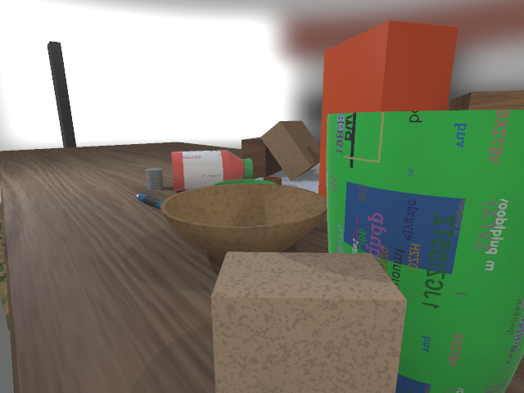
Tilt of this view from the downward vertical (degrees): 76
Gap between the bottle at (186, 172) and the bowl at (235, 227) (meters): 0.127
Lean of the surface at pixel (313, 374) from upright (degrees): 0
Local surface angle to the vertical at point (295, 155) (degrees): 0
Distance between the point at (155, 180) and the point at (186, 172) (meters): 0.069
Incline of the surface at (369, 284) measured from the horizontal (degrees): 0
